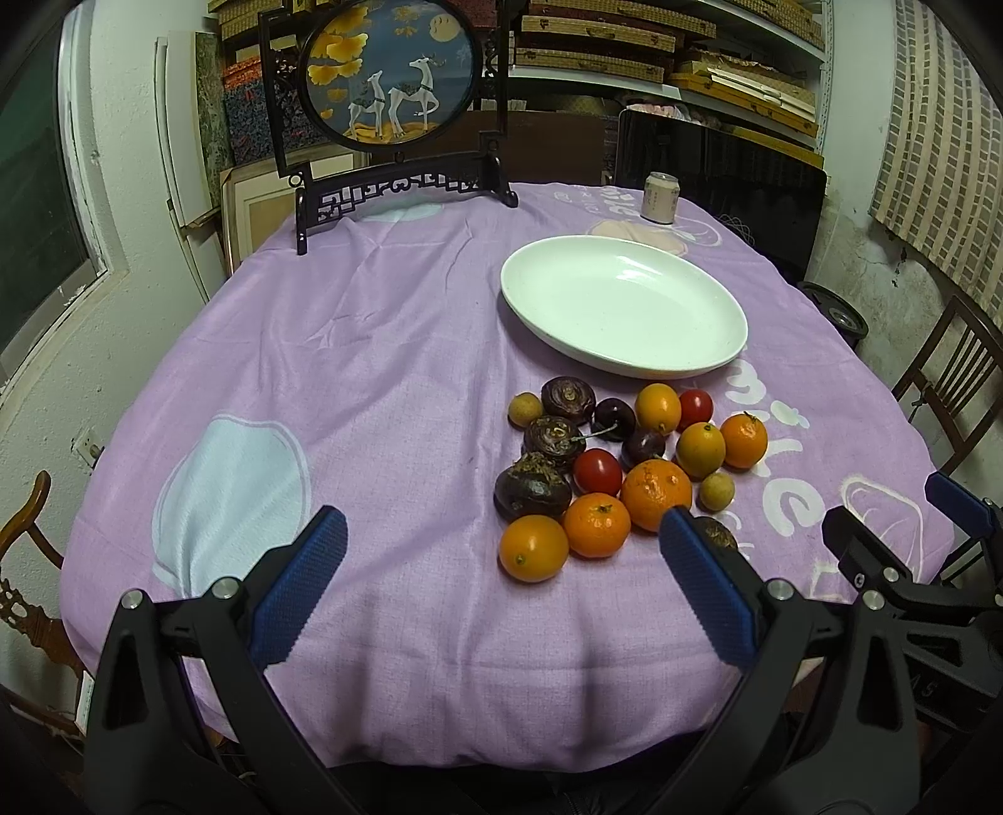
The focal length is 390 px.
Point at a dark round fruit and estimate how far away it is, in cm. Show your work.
Location: (611, 411)
Endpoints: (609, 439), (620, 399)
Apparent size = √((620 − 609)² + (439 − 399)²) = 41 px
True size ≈ 2.9 cm
Distance = focal length × true size ÷ apparent size = 390 × 2.9 ÷ 41 = 27.6 cm
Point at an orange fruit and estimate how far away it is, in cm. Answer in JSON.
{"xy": [597, 521], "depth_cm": 19.6}
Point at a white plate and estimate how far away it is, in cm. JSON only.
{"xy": [625, 306], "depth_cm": 38.4}
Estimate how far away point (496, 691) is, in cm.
14.4
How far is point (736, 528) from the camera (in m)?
0.211
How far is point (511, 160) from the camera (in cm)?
115.2
